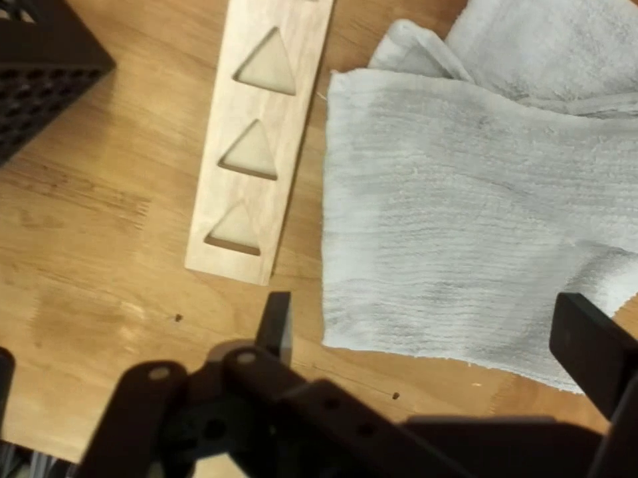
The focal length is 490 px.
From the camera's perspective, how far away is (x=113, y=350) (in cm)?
34.8

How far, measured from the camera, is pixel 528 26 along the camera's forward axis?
0.26 m

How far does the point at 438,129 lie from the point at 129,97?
0.591 ft

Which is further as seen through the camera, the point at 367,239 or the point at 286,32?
the point at 367,239

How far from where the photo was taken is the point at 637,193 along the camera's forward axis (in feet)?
0.87

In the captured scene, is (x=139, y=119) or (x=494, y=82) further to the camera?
(x=139, y=119)

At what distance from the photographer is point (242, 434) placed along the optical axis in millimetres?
116

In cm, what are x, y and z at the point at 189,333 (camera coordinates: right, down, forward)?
(-8.9, 6.6, 34.1)

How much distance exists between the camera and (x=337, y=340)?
319 mm

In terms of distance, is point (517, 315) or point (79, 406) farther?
point (79, 406)

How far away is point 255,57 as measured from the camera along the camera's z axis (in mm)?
269

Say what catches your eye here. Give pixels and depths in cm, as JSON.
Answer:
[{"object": "folded white cloth towel", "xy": [496, 192], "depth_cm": 27.6}]

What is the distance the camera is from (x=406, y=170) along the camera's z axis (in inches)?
10.91

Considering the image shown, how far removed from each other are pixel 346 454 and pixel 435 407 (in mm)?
295

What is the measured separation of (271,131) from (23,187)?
16.3 cm

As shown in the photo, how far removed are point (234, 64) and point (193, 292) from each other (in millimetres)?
150

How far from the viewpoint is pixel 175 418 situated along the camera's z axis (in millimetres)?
100

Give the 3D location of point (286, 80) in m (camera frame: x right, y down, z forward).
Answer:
(-0.018, -0.088, 0.273)
